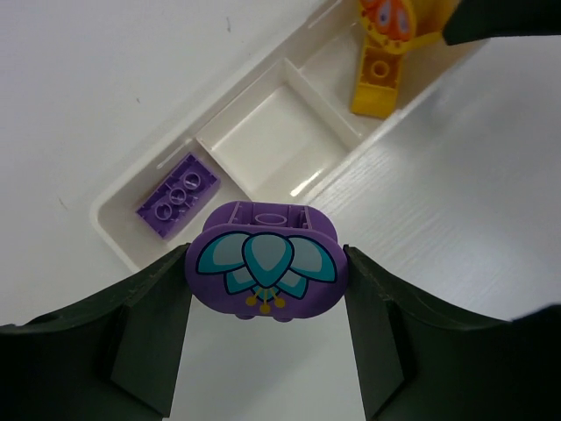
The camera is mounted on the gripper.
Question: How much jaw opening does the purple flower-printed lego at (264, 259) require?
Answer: 2.4 inches

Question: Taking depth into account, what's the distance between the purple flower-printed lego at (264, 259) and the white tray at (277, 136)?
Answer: 6.9 inches

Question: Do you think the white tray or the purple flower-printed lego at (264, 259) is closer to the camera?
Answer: the purple flower-printed lego

